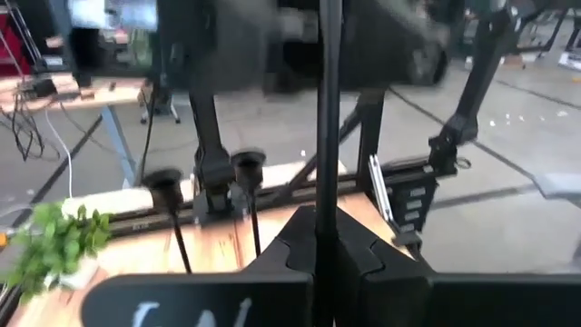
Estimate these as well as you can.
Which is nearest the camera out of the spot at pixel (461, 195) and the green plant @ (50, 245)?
green plant @ (50, 245)

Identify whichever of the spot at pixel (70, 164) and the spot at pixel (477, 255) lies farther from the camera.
spot at pixel (70, 164)

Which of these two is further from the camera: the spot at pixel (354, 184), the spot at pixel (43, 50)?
spot at pixel (43, 50)

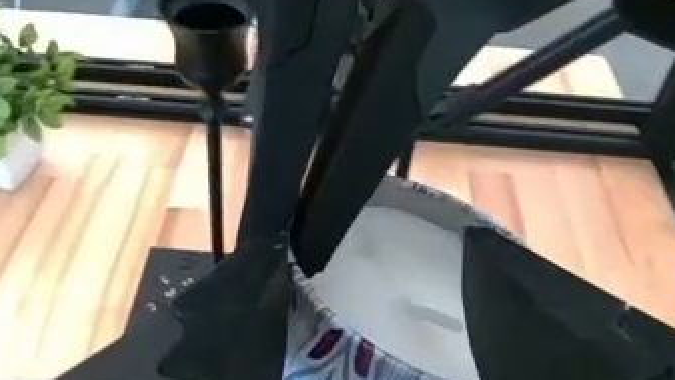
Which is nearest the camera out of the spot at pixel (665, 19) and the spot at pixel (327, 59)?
spot at pixel (327, 59)

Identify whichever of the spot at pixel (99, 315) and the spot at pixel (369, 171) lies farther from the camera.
spot at pixel (99, 315)

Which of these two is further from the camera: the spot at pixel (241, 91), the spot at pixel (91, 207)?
spot at pixel (241, 91)

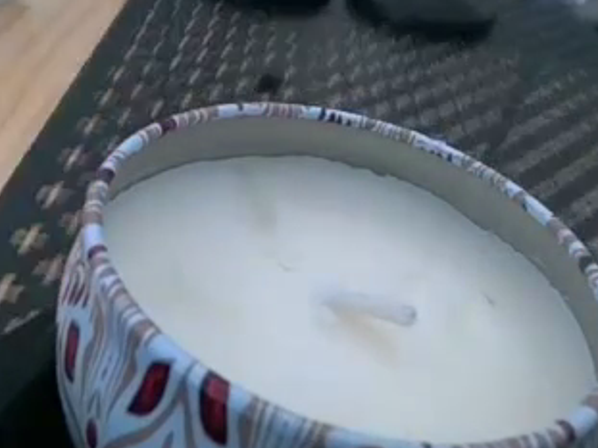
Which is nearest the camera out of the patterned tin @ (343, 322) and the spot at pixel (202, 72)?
patterned tin @ (343, 322)

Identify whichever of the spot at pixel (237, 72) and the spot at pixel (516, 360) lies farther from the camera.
spot at pixel (237, 72)

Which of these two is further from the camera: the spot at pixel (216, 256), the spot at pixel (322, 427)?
spot at pixel (216, 256)

